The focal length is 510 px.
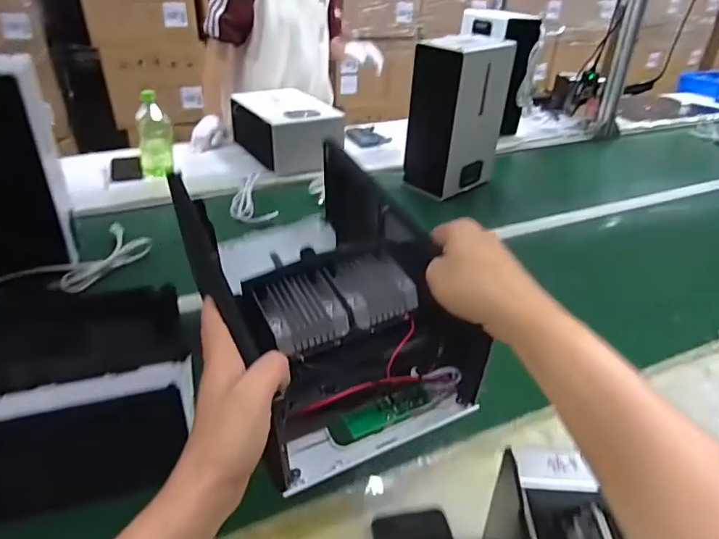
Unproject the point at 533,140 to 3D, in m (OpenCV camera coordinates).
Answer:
(0.550, -0.409, 1.624)

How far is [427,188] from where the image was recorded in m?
1.252

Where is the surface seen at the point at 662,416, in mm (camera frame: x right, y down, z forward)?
(155, 76, 265)

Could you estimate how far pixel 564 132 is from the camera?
1.712 meters

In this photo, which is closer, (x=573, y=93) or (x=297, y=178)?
(x=297, y=178)

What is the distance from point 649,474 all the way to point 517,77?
1427 millimetres

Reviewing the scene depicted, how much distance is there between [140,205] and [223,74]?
19.52 inches

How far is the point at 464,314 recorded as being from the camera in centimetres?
38.7

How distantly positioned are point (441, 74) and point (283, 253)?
26.14 inches

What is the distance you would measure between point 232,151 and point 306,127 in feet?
0.863

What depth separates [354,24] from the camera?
2.626m

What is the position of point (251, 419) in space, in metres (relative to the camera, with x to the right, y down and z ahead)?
(-0.069, 0.095, 0.323)

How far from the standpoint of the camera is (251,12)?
4.614 ft

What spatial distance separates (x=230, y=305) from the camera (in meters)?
0.413

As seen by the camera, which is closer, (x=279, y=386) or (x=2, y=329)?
(x=279, y=386)

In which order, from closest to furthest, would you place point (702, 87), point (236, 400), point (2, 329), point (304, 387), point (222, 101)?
point (236, 400) → point (304, 387) → point (2, 329) → point (222, 101) → point (702, 87)

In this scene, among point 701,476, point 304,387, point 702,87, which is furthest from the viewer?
point 702,87

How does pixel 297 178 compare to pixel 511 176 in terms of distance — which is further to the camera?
pixel 511 176

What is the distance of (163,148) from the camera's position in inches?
49.73

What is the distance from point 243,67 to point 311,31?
0.751 ft

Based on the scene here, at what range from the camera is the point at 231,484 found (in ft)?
1.054

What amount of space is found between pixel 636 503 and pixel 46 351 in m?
0.675

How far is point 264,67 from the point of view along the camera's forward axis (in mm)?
1498
